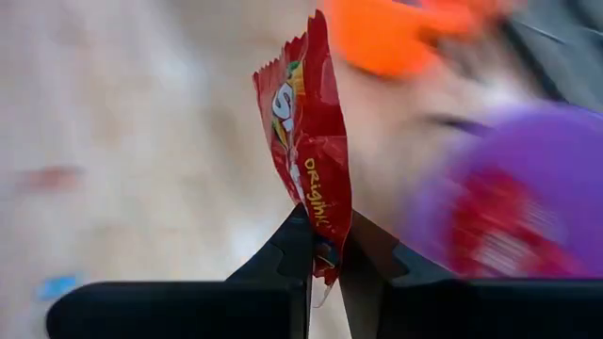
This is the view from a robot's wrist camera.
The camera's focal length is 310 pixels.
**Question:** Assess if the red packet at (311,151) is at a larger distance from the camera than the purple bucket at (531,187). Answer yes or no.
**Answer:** No.

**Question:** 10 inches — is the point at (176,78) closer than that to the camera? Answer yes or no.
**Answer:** No.

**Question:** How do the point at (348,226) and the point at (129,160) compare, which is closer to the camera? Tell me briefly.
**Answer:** Closer: the point at (348,226)

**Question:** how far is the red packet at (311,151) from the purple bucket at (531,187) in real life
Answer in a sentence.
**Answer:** My estimate is 11.5 inches.

